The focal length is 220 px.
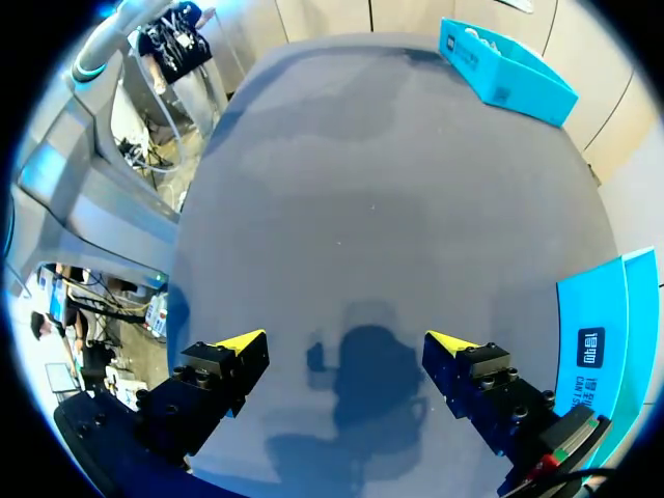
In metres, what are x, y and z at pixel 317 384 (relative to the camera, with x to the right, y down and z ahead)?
(-0.034, 0.155, 0.228)

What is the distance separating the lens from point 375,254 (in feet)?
0.873

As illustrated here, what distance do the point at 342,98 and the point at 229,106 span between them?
32.0 centimetres

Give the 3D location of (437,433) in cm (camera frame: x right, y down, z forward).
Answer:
(11.5, 22.6, 19.0)

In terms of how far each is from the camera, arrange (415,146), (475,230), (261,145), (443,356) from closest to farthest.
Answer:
(443,356)
(475,230)
(415,146)
(261,145)

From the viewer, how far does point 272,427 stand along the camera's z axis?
0.699 feet

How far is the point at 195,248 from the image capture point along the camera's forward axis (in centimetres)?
30.2

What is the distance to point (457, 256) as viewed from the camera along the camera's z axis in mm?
253

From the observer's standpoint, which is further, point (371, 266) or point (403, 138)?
point (403, 138)

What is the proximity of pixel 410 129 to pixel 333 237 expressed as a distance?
237mm

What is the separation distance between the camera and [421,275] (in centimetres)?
25.2

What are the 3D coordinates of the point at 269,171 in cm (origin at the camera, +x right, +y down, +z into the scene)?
(-12.7, -13.8, 32.6)

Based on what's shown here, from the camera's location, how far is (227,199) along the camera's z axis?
32.1 centimetres

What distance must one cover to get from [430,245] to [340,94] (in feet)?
1.196

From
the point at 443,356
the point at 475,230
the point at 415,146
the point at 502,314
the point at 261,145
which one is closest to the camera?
the point at 443,356

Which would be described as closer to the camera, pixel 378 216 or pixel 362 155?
pixel 378 216

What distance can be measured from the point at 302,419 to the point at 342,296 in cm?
17.3

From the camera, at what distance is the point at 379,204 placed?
11.22 inches

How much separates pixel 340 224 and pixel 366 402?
0.226 meters

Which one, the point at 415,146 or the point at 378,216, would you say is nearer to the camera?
the point at 378,216

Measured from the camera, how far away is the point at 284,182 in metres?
0.315

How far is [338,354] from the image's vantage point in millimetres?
237

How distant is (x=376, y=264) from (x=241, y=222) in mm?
209
